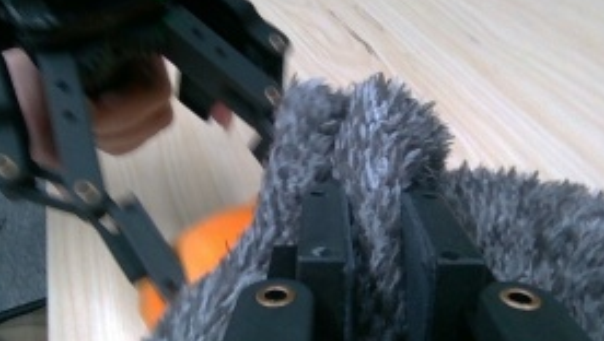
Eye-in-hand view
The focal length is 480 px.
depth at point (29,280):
111.4 cm
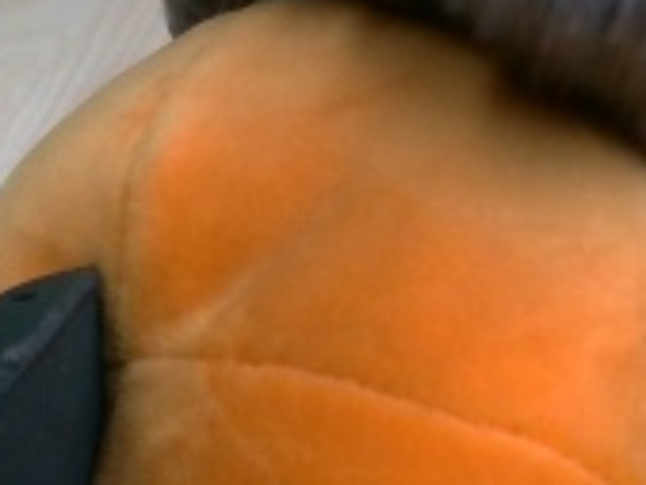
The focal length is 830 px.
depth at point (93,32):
26.6 cm
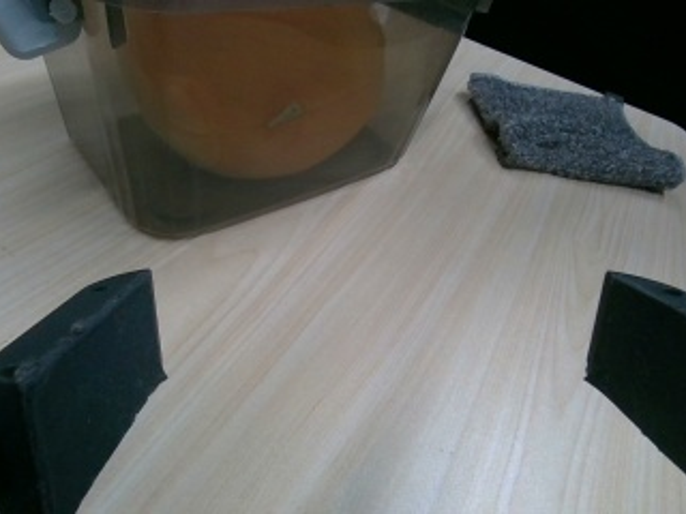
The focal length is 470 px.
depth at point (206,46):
16.7 cm
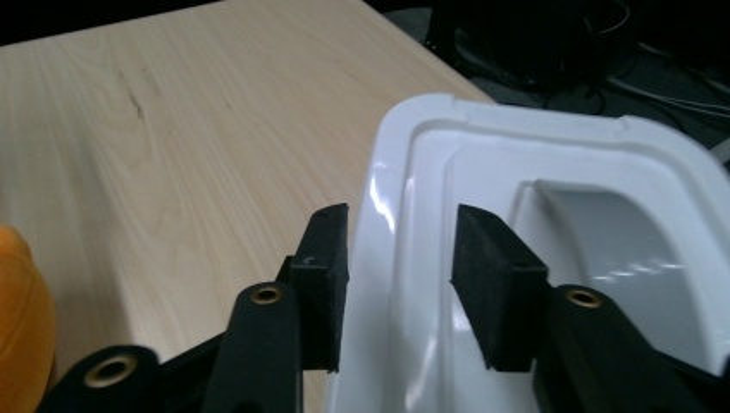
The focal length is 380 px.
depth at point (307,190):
32.9 cm
